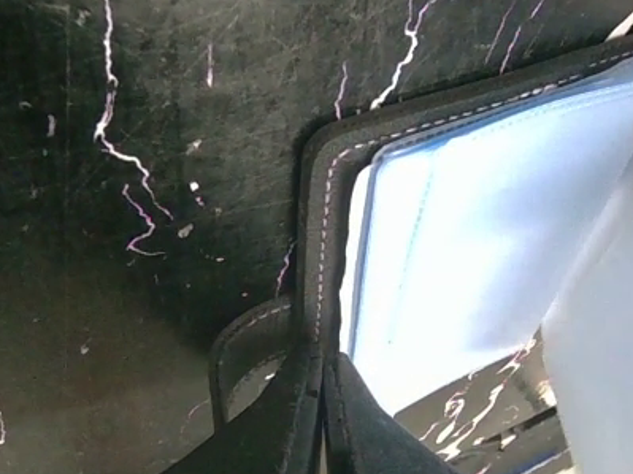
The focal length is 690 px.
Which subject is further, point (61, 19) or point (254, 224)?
point (254, 224)

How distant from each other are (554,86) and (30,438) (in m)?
0.118

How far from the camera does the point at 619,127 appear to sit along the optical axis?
142 millimetres

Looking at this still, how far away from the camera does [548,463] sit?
42.1 cm

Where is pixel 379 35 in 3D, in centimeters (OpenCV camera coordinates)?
(0.9, -2.9, 10.2)

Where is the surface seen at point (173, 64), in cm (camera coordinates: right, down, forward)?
(-1.8, -2.2, 8.8)

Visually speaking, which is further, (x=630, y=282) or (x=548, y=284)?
(x=548, y=284)

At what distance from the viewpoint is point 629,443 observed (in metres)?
0.158

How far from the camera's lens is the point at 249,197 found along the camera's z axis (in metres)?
0.112

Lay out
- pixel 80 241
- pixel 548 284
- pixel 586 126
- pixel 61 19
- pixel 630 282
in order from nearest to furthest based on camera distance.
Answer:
pixel 61 19, pixel 80 241, pixel 586 126, pixel 630 282, pixel 548 284

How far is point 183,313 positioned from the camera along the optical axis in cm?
12.5

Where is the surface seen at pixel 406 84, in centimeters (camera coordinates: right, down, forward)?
(1.5, -2.4, 11.2)

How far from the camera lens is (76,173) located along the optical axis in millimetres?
92

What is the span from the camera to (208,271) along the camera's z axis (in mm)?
121

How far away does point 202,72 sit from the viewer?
0.091 meters

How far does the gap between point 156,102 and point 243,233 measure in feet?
0.109

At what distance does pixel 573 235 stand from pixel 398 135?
75 millimetres

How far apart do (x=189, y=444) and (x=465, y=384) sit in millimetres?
108

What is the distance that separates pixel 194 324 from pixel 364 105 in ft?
0.171

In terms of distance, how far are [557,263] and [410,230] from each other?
0.063 metres

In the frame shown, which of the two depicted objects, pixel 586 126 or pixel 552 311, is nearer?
pixel 586 126

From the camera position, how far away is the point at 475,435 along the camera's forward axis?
0.288 meters

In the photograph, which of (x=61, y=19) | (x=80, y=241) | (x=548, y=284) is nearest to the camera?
(x=61, y=19)
